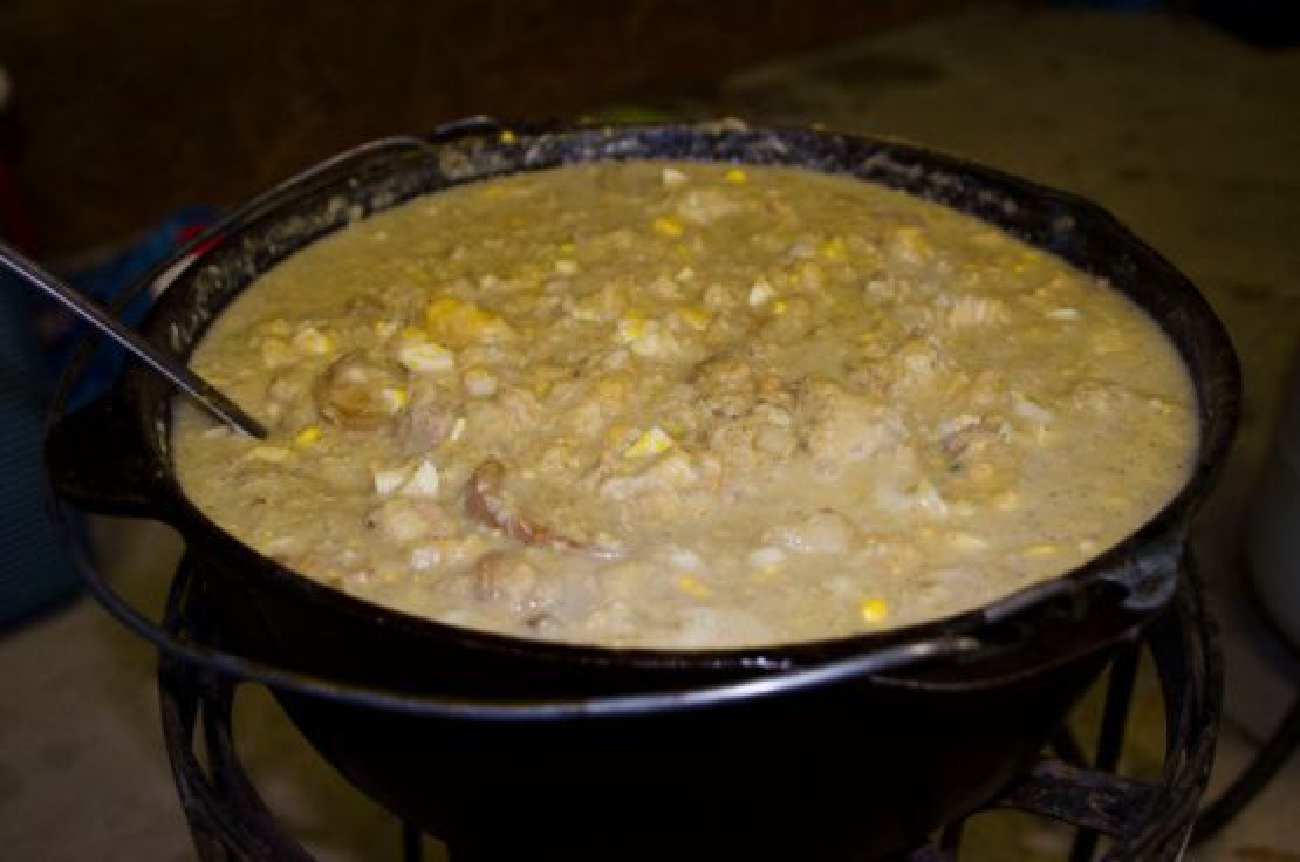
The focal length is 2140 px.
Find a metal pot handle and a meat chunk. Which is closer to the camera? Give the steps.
Metal pot handle: pixel (476, 708), depth ≈ 63.5 cm
Meat chunk: pixel (361, 392), depth ≈ 80.0 cm
Comparison: 63.5 < 80.0
Answer: metal pot handle
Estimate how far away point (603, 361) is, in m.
0.814
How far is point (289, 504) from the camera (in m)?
0.753
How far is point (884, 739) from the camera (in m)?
0.676
